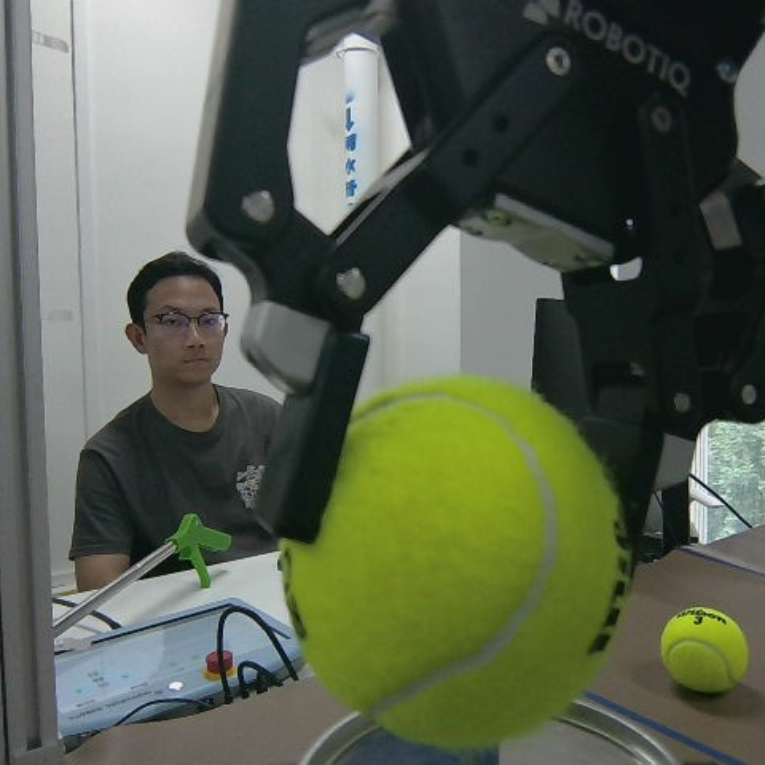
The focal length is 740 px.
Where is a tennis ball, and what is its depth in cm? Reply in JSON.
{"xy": [456, 590], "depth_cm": 13.4}
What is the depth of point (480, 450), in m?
0.144
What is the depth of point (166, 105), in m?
2.394
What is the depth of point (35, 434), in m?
0.478
